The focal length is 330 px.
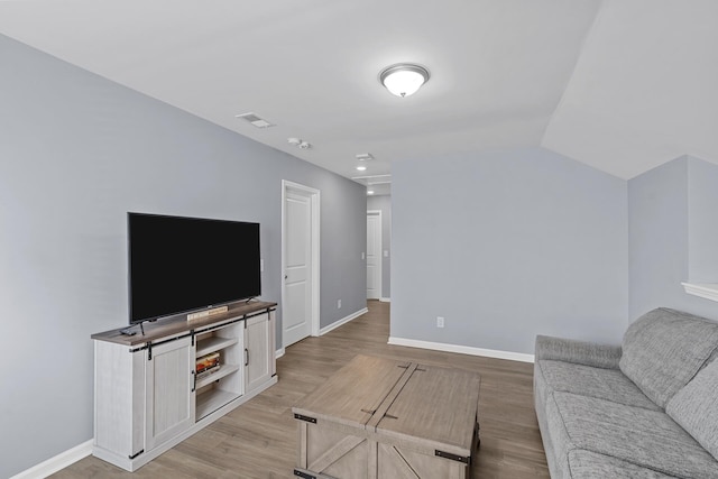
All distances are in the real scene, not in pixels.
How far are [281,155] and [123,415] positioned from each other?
9.69ft

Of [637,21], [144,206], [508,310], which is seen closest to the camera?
[637,21]

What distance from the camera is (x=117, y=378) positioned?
2.07 meters

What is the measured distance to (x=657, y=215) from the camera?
9.28 feet

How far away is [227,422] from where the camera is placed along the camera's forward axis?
2.57 m

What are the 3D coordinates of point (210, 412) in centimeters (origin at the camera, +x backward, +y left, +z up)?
(-261, 117, -136)

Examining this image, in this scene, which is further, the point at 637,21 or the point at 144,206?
the point at 144,206

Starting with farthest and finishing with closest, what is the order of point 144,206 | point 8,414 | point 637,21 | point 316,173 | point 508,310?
point 316,173
point 508,310
point 144,206
point 8,414
point 637,21

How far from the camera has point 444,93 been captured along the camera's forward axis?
2461 millimetres

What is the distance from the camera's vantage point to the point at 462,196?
414 centimetres

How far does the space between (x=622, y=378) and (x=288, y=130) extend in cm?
334

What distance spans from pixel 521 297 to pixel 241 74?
363 centimetres

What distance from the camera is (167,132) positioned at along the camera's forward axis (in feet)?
8.91

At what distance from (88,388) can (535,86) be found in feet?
12.0

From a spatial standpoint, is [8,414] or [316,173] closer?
[8,414]

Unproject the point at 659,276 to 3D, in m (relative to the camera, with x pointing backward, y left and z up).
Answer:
(-2.81, -2.55, -0.31)

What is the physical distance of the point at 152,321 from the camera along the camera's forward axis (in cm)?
233

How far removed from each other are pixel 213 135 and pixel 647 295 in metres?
4.29

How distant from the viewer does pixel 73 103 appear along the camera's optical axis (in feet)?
7.02

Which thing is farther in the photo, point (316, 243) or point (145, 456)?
point (316, 243)

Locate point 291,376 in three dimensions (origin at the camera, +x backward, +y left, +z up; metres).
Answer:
(-3.43, 0.70, -1.42)

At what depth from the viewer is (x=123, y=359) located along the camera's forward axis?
80.5 inches

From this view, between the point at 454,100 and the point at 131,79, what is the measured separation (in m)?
2.34
